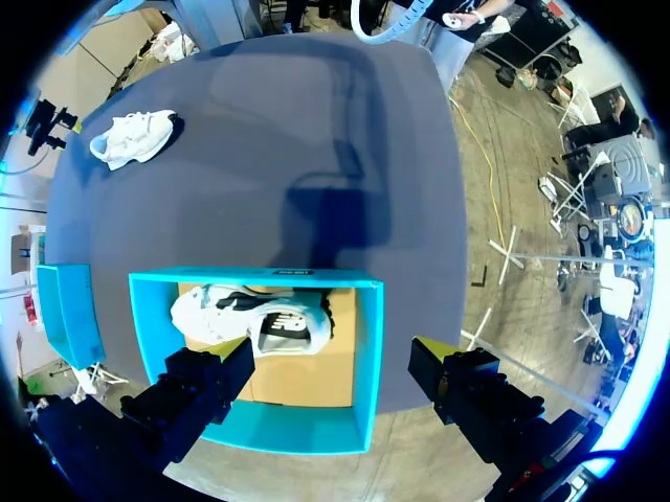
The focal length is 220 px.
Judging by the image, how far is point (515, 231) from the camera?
1.257m

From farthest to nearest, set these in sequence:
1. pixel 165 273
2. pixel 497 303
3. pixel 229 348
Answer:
pixel 497 303, pixel 165 273, pixel 229 348

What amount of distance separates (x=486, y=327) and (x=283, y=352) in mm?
1580

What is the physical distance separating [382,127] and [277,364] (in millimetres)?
516

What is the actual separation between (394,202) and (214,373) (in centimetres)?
39.3

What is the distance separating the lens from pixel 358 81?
15.11 inches

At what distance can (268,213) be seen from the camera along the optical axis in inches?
14.98

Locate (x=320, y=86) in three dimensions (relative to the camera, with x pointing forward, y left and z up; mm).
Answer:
(379, 27, 371)

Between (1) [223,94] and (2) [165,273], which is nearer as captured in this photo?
(2) [165,273]

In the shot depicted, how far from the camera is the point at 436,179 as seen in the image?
39.9 cm

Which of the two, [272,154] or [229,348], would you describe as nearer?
[229,348]

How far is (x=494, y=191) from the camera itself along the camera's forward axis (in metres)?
1.234

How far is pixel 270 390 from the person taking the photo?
1.246ft

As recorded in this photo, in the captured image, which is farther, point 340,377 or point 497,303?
point 497,303

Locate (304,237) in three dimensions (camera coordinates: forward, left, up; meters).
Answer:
(0.385, 0.051, 0.032)

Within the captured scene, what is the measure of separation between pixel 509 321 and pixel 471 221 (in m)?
0.902

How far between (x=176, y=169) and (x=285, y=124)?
25.6 centimetres

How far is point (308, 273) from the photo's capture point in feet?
1.033

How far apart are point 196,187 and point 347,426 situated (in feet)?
1.812

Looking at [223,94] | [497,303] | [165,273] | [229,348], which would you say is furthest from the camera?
[497,303]

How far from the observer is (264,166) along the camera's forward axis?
378 mm

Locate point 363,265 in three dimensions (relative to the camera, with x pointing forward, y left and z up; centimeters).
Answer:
(39.3, -5.4, -1.6)

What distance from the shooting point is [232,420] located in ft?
1.013
